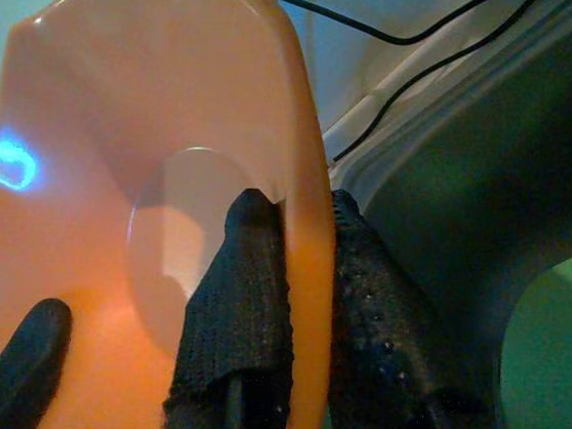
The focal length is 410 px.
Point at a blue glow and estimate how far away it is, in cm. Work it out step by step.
Pixel: (12, 164)
Opposite edges: (6, 186), (19, 147)
Span in pixels = sqrt((19 - 6)^2 + (186 - 147)^2) = 41 px
Physical span ≈ 2.1 cm
Depth = focal length * physical span / span in pixels = 410 * 2.1 / 41 = 21.0 cm
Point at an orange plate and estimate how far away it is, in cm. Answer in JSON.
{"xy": [94, 82], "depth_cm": 17.6}
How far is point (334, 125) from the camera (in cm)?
49.8
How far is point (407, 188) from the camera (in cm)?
36.8
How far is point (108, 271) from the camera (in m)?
0.20
